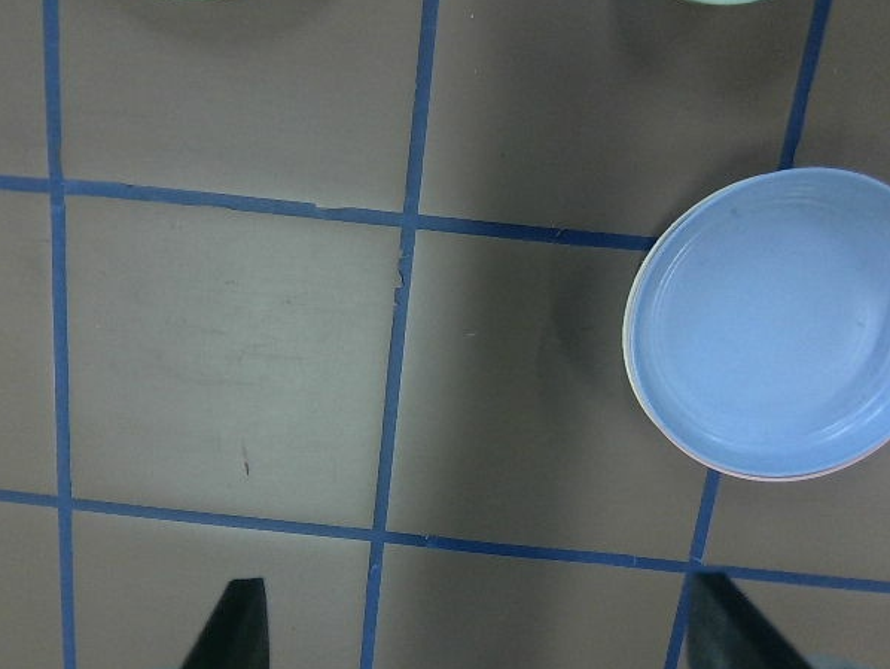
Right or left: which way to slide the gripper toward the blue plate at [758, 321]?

right

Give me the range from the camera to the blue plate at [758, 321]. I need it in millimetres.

473

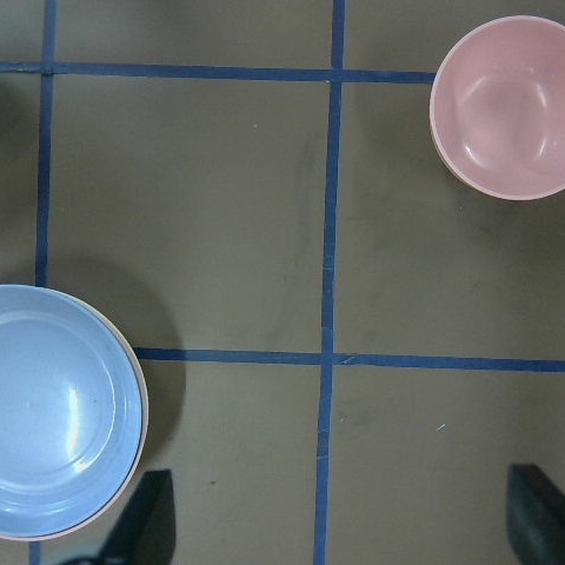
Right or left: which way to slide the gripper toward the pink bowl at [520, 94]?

right

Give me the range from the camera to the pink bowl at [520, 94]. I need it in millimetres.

448

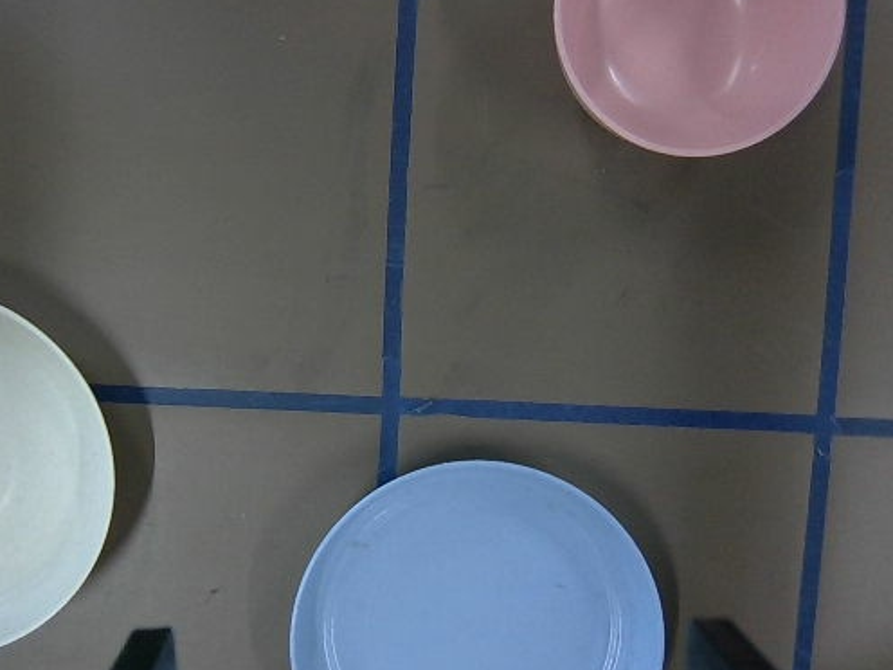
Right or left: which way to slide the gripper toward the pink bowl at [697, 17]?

right

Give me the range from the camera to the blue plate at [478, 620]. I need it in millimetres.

467

